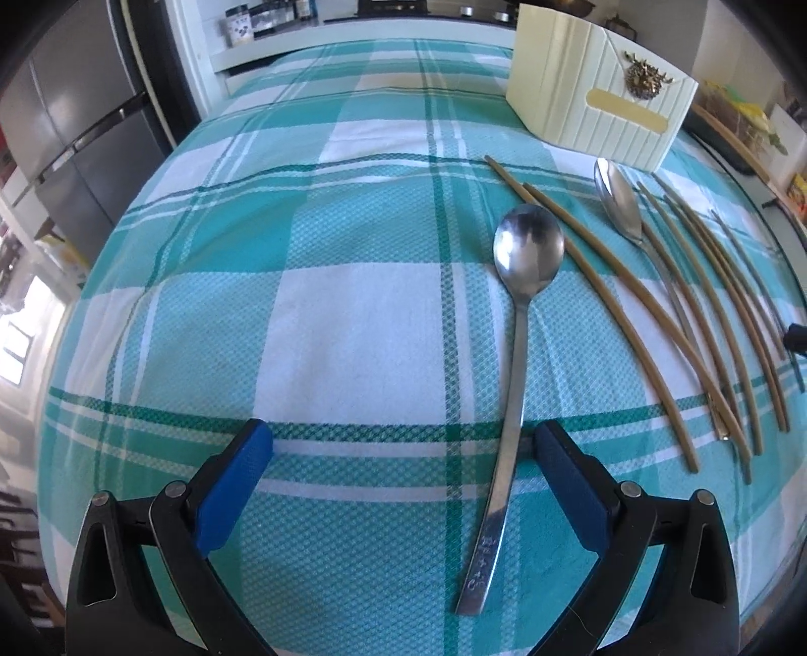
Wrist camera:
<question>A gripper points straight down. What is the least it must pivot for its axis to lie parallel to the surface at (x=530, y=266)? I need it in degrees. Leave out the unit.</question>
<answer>37</answer>
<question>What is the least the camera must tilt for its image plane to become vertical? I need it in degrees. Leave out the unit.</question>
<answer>62</answer>
